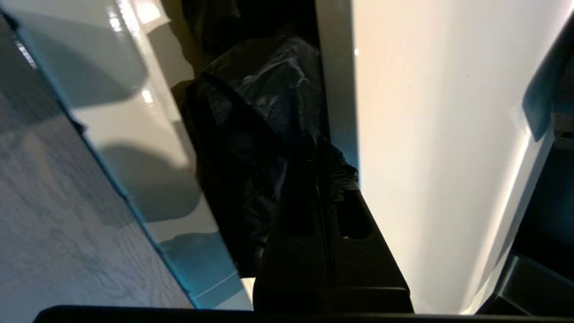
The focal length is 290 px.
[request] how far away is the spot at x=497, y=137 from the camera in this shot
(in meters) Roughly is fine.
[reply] That's 0.20 m.
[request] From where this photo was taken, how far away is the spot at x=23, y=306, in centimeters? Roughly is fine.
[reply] About 46 cm.
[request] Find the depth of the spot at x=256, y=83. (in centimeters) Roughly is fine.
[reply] Maybe 11 cm.
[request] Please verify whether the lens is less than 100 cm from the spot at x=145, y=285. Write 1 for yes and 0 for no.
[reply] 1
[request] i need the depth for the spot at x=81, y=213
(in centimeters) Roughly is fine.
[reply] About 46 cm from the camera.
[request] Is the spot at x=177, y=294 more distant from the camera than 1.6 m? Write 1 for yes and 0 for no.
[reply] 0
